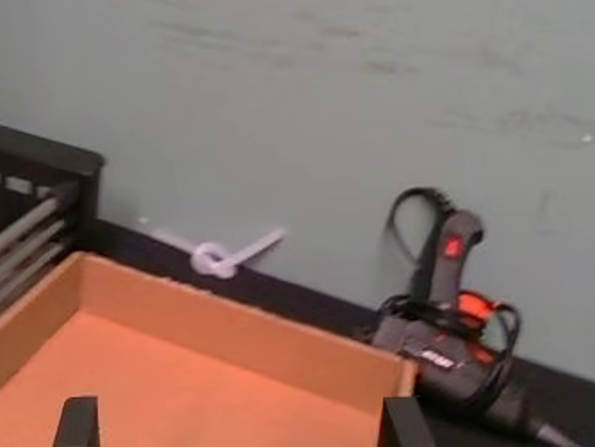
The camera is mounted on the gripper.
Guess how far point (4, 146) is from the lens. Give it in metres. 0.405 metres.
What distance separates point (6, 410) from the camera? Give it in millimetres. 338 millimetres.
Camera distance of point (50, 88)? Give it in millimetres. 497 millimetres.
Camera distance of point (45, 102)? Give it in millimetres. 503 millimetres.
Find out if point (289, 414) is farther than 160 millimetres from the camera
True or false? True.
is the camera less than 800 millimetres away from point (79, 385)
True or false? True.
